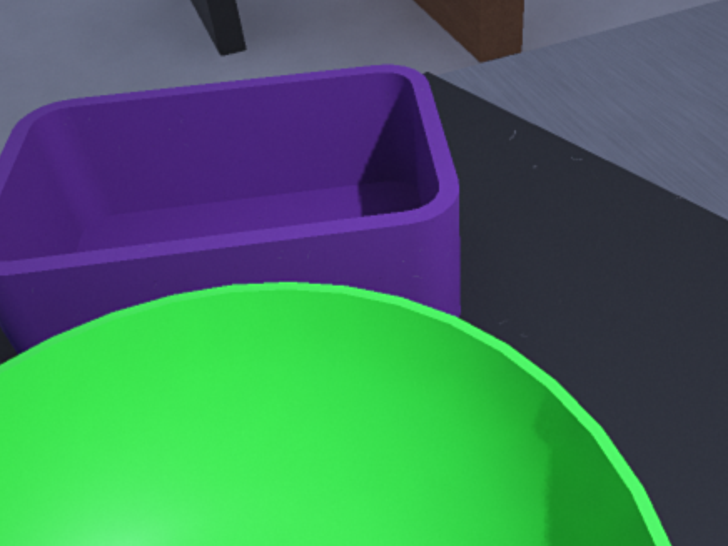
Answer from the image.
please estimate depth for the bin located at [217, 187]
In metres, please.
Depth: 0.352 m.
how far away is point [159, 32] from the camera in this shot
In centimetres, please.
Roughly 200.0 cm from the viewpoint.
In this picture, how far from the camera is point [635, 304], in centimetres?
Looks like 28.9 cm.
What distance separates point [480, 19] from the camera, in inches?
Roughly 65.6 in from the viewpoint.
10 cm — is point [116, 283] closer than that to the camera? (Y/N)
N
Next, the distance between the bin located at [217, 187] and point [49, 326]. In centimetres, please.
Roughly 11.5 cm.
